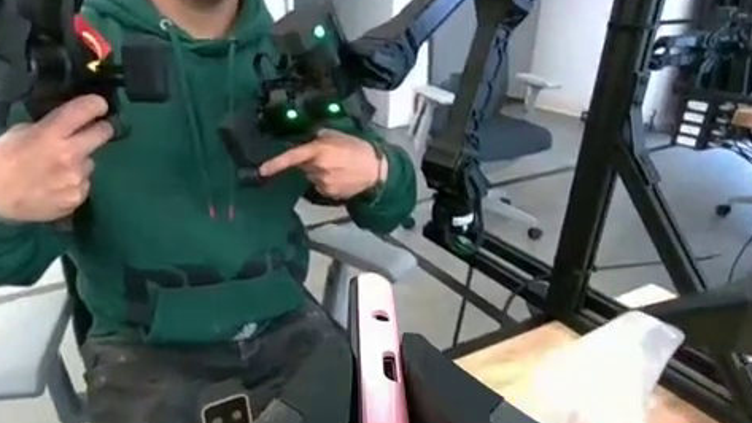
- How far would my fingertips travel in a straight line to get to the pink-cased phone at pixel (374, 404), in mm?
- 26 millimeters
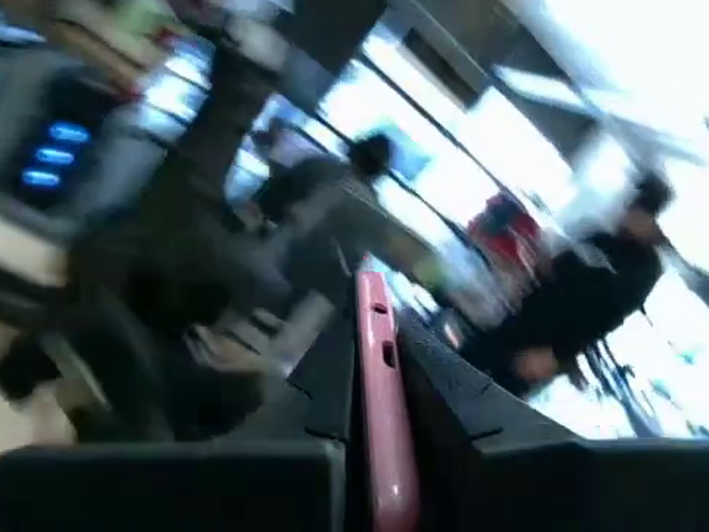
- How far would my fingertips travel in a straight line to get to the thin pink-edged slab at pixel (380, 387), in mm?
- 26 millimeters
